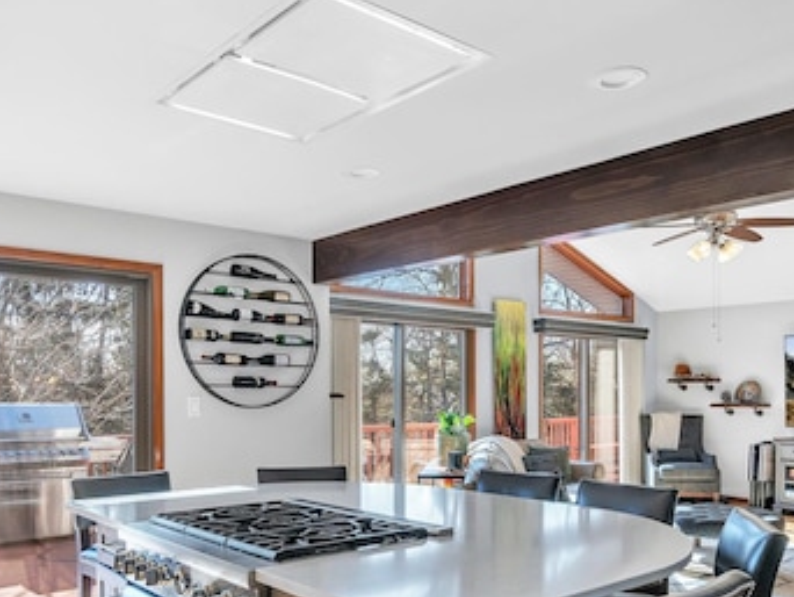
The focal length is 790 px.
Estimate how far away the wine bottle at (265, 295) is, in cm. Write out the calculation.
Edges: (244, 293), (292, 297)
Physical size ≈ 30.1 cm
Size in pixels = √((292 - 244)² + (297 - 293)²) = 48 px
Depth = focal length × physical size / size in pixels = 790 × 30.1 / 48 = 495.4 cm
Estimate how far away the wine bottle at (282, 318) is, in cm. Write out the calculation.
Edges: (250, 316), (306, 321)
Physical size ≈ 35.8 cm
Size in pixels = √((306 - 250)² + (321 - 316)²) = 56 px
Depth = focal length × physical size / size in pixels = 790 × 35.8 / 56 = 505.0 cm
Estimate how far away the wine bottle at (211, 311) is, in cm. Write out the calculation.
Edges: (184, 308), (240, 314)
Physical size ≈ 33.7 cm
Size in pixels = √((240 - 184)² + (314 - 308)²) = 56 px
Depth = focal length × physical size / size in pixels = 790 × 33.7 / 56 = 475.4 cm
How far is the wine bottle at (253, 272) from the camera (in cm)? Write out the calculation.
Edges: (229, 268), (276, 276)
Physical size ≈ 29.3 cm
Size in pixels = √((276 - 229)² + (276 - 268)²) = 48 px
Depth = focal length × physical size / size in pixels = 790 × 29.3 / 48 = 482.2 cm
